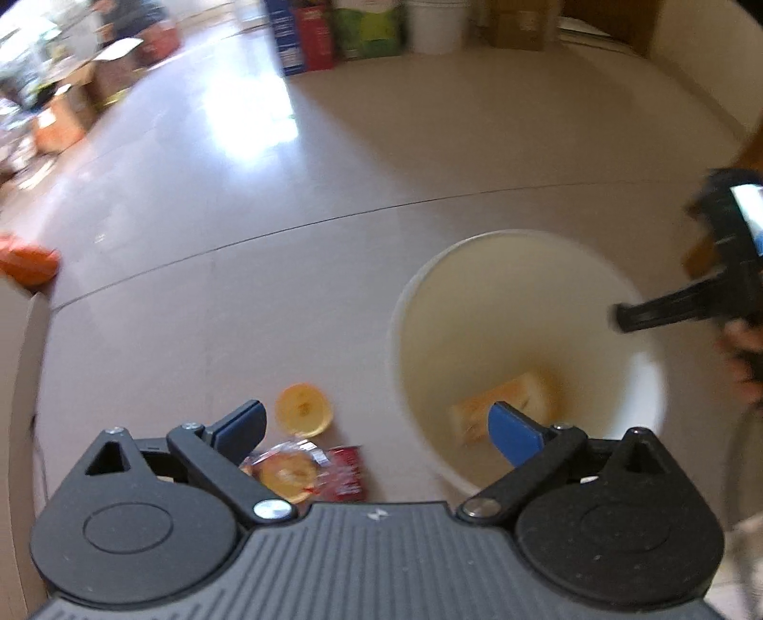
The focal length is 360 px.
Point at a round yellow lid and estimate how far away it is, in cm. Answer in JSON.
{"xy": [304, 408], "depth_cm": 49.7}
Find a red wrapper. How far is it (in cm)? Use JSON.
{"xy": [345, 469], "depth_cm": 42.5}
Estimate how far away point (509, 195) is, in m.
0.679
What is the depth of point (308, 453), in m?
0.423
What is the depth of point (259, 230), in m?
0.672
